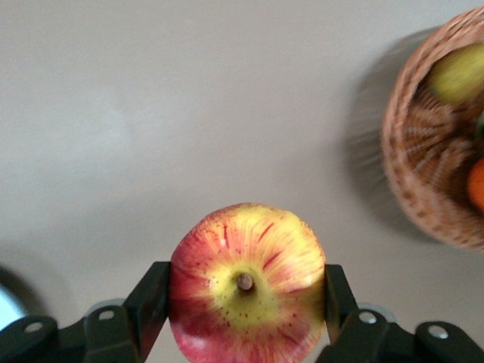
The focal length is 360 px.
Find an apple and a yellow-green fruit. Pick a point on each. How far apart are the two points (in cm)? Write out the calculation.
Apple: at (246, 275), depth ≈ 13.7 cm
Yellow-green fruit: at (459, 75), depth ≈ 33.3 cm
Difference in the image plane ≈ 22.1 cm
Depth difference = 33.3 - 13.7 = 19.6 cm
Straight-line distance = sqrt(difference in the image plane^2 + depth difference^2) = sqrt(22.1^2 + 19.6^2) = 29.5 cm
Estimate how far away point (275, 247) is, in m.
0.135
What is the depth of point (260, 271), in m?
0.134
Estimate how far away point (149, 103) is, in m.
0.399
